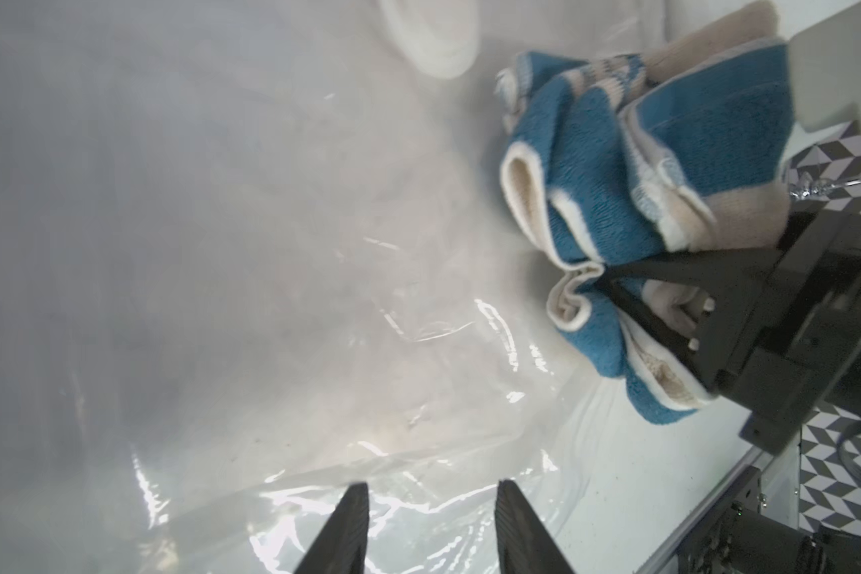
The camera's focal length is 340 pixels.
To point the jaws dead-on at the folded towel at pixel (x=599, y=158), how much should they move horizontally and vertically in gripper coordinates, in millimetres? right 87, up 69
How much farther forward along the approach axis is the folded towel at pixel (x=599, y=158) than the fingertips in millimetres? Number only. 98
